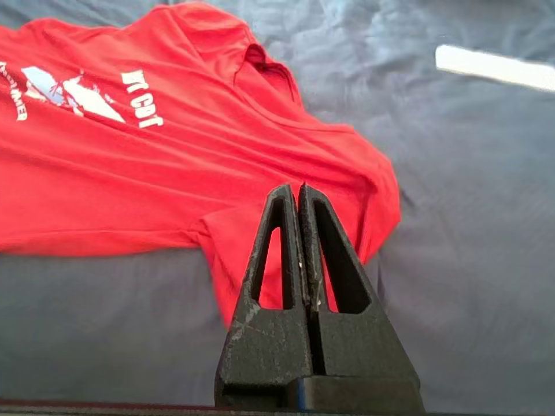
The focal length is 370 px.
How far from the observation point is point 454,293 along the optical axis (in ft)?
1.115

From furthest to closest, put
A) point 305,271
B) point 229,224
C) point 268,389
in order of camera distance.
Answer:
1. point 229,224
2. point 305,271
3. point 268,389

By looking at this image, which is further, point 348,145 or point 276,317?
point 348,145

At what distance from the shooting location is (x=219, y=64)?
47.9cm

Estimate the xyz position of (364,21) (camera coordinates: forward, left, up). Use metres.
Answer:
(0.679, -0.156, 0.338)

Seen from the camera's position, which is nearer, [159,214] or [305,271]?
[305,271]

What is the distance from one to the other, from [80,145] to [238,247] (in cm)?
19.7

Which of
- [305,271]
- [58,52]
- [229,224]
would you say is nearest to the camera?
[305,271]

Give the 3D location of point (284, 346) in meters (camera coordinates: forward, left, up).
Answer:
(0.075, -0.001, -0.028)

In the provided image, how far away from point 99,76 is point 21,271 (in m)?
0.243

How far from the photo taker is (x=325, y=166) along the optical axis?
35.8 cm

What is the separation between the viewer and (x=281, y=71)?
486 millimetres

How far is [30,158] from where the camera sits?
342mm

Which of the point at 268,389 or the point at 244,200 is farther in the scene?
the point at 244,200

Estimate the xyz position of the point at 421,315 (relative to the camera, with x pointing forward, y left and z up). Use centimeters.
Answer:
(33.6, -12.8, -9.6)

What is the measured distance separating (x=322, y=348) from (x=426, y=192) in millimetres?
348

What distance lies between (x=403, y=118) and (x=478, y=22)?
419 millimetres

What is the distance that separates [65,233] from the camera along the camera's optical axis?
11.97 inches

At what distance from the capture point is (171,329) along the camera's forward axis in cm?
31.6

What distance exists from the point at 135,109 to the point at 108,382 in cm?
27.3

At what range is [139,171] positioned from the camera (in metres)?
0.348

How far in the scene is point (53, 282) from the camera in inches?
12.07

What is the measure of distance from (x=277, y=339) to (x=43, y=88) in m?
0.452
